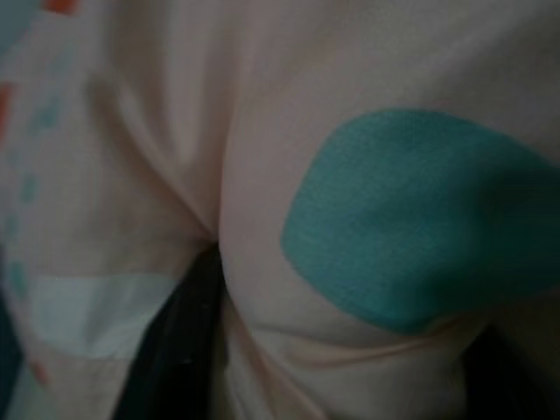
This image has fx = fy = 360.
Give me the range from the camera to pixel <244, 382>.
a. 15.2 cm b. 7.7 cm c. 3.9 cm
b
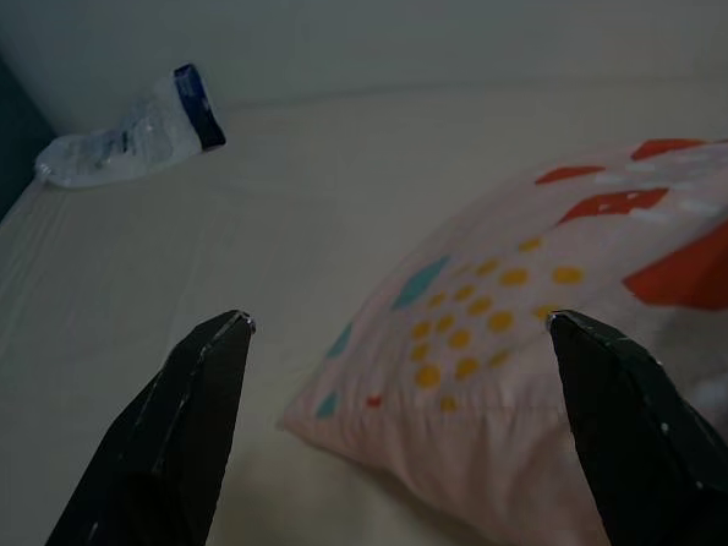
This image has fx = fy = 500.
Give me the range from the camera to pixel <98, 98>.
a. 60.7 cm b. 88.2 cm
b
